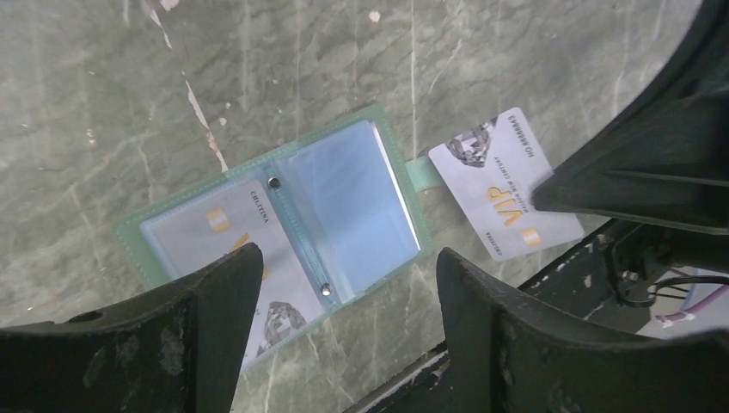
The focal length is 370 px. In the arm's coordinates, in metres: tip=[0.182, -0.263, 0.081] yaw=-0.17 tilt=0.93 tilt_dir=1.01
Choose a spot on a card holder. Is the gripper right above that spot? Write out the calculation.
Card holder: at (317, 201)
Spot straight below the gripper: (300, 234)
Error right in the picture ≈ 0.009 m
Error up in the picture ≈ 0.019 m
Picture right, in the arm's axes = (cos(yaw), sin(yaw)) = (cos(-0.17), sin(-0.17)) = (0.986, -0.169)
Picture up, in the arm's axes = (-sin(yaw), cos(yaw)) = (0.169, 0.986)
Move = error right × picture right + error up × picture up = 0.009 × (0.986, -0.169) + 0.019 × (0.169, 0.986) = (0.012, 0.017) m
New position = tip + move = (0.182, -0.263) + (0.012, 0.017) = (0.194, -0.246) m
Length of the move = √(0.012² + 0.017²) = 0.021 m
Lined up (within 0.02 m)? 0.021 ≥ 0.02, so no
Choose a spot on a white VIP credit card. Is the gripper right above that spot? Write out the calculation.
White VIP credit card: at (492, 165)
Spot straight below the gripper: (300, 234)
Error right in the picture ≈ 0.093 m
Error up in the picture ≈ 0.039 m
Picture right, in the arm's axes = (cos(yaw), sin(yaw)) = (cos(-0.17), sin(-0.17)) = (0.986, -0.169)
Picture up, in the arm's axes = (-sin(yaw), cos(yaw)) = (0.169, 0.986)
Move = error right × picture right + error up × picture up = 0.093 × (0.986, -0.169) + 0.039 × (0.169, 0.986) = (0.098, 0.023) m
New position = tip + move = (0.182, -0.263) + (0.098, 0.023) = (0.280, -0.240) m
Length of the move = √(0.098² + 0.023²) = 0.101 m
Lined up (within 0.02 m)? 0.101 ≥ 0.02, so no
